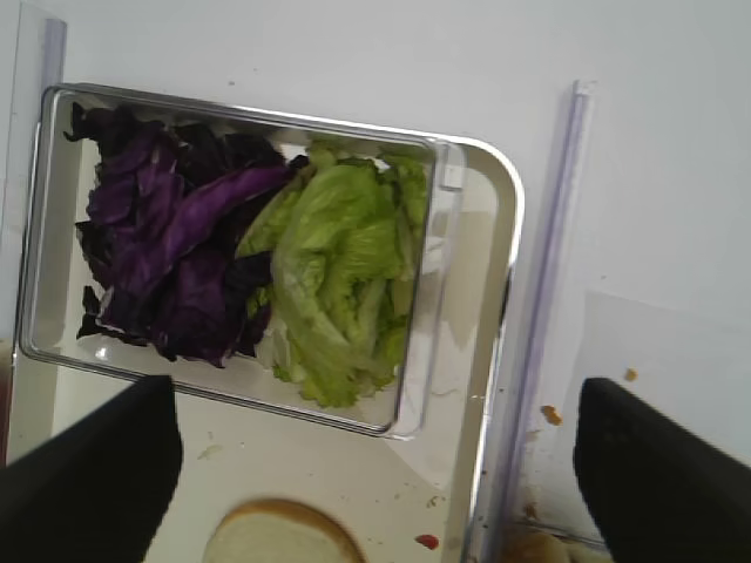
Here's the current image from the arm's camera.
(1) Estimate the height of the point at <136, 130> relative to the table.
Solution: roughly 2.3 cm
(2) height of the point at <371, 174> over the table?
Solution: roughly 3.9 cm
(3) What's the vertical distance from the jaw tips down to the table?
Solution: roughly 18.3 cm
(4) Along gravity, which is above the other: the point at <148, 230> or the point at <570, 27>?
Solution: the point at <148, 230>
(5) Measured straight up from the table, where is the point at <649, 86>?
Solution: roughly 0.0 cm
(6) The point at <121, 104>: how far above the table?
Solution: roughly 3.0 cm
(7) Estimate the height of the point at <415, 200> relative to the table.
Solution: roughly 1.8 cm
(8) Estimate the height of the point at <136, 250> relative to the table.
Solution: roughly 3.5 cm
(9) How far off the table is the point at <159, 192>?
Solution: roughly 2.8 cm
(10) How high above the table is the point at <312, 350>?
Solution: roughly 3.7 cm
